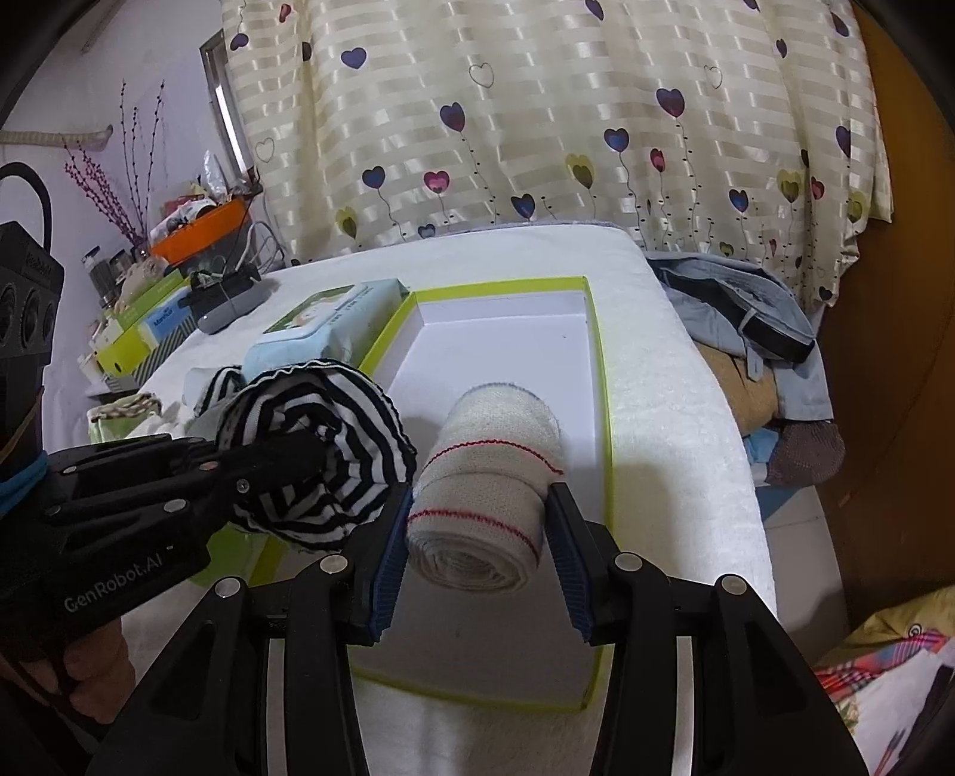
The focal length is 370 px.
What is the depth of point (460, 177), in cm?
63.2
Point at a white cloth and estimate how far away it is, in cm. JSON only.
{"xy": [476, 521], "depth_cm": 9.4}
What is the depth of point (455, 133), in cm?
57.7
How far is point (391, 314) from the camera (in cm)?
29.9
